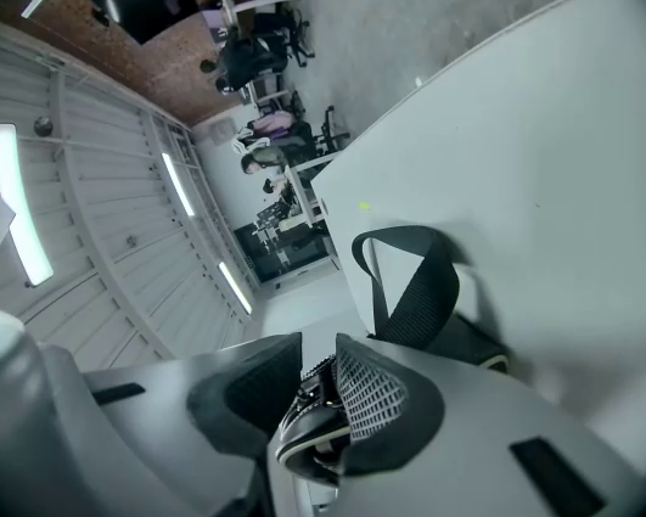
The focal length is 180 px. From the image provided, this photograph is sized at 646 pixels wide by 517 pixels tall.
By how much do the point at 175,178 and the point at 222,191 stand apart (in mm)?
1458

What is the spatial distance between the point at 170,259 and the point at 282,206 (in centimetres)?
191.9

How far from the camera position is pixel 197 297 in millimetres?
2460

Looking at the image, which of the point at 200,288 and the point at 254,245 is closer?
the point at 200,288

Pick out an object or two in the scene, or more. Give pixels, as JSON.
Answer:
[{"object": "strap", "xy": [419, 281]}, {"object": "bag", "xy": [303, 422]}]

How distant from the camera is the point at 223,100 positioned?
8.521 feet

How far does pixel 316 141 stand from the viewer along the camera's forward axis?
1.741 metres

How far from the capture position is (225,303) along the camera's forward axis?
3.176 metres

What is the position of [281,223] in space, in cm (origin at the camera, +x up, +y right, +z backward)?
(29.9, -35.5, -152.0)

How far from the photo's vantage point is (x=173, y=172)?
2180 millimetres

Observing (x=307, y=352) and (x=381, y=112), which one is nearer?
(x=381, y=112)

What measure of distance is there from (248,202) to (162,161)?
6.501 ft

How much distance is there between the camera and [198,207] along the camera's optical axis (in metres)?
3.131

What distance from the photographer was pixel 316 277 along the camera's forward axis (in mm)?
4168

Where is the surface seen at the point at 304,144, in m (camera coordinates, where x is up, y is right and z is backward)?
(1.103, -0.177, -1.571)

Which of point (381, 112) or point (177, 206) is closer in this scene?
point (381, 112)

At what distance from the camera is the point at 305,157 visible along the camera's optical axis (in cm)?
163.0

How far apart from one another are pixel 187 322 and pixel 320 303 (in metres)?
2.170
